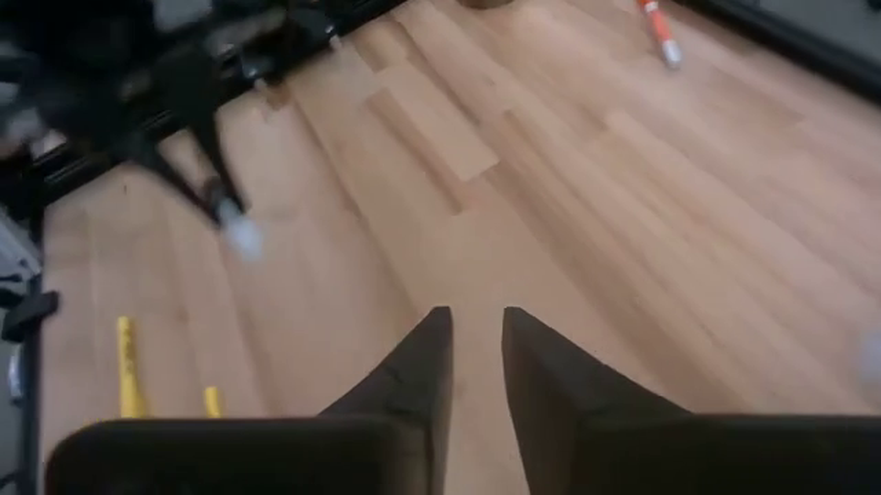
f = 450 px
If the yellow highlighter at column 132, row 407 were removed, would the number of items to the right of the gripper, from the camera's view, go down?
no
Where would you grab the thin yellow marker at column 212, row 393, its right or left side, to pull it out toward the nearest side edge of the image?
left
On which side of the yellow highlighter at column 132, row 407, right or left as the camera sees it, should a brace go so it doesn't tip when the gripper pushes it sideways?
left
